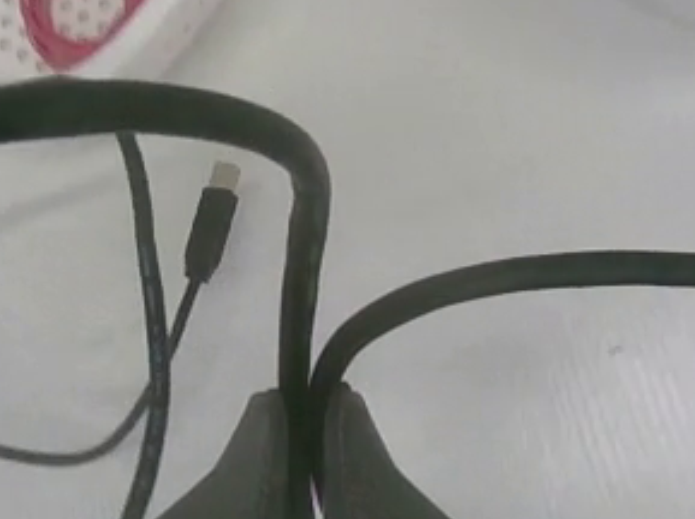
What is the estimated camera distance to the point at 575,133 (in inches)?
16.99

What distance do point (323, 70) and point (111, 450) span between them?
20.7 cm

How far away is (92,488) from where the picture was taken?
433 mm

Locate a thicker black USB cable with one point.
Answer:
[20, 128]

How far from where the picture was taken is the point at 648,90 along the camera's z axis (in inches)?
16.95

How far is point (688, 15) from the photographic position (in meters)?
0.42

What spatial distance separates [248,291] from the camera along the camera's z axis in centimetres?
43.9

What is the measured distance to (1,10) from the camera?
0.48 meters

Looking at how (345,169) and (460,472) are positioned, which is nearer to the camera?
(460,472)

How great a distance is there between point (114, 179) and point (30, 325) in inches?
3.26

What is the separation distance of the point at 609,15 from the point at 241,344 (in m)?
0.23

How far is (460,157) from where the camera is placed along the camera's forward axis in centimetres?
43.7

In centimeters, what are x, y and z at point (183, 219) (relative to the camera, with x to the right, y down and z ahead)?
(-7.9, -1.9, 45.1)

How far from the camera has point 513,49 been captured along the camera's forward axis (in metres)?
0.44

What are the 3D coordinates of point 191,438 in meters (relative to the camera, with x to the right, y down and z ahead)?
(-0.073, 0.084, 0.431)

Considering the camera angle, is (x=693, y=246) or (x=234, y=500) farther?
(x=693, y=246)

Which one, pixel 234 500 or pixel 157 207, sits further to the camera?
pixel 157 207

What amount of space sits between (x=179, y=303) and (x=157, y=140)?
8.2 cm
